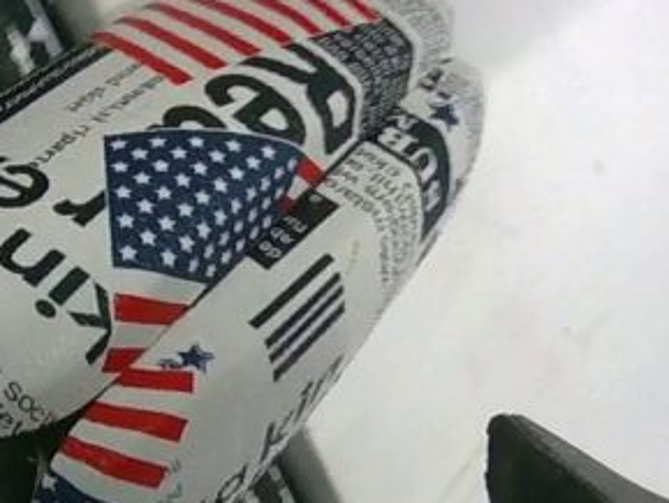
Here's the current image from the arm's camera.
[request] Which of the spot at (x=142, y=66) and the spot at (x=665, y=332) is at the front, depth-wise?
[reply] spot at (x=142, y=66)
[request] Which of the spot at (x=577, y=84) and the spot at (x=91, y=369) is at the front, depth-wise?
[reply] spot at (x=91, y=369)
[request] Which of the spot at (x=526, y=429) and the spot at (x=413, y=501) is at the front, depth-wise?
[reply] spot at (x=526, y=429)
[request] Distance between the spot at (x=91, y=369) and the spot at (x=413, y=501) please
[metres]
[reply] 0.140
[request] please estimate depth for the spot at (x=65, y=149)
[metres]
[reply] 0.148
